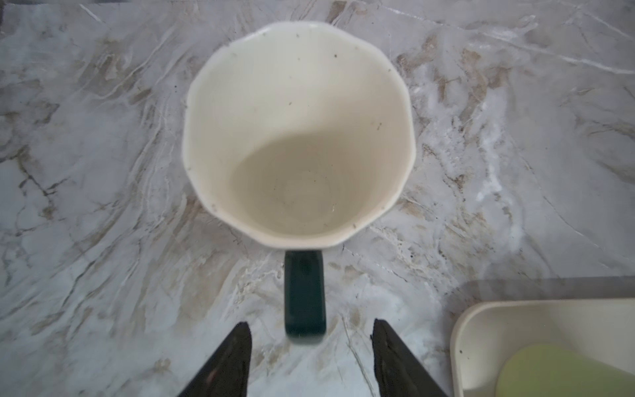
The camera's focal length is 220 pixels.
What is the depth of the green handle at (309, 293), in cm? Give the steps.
Actual span ≈ 1.5 cm
Edge pixels: (284, 294), (324, 293)
Span in the image = √((324 - 284)² + (294 - 293)²) = 40 px
Depth = focal length × actual span / span in the image = 220 × 1.5 / 40 = 8.2 cm
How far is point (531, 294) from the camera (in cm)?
17.7
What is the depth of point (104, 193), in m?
0.19
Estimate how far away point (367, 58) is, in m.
0.09
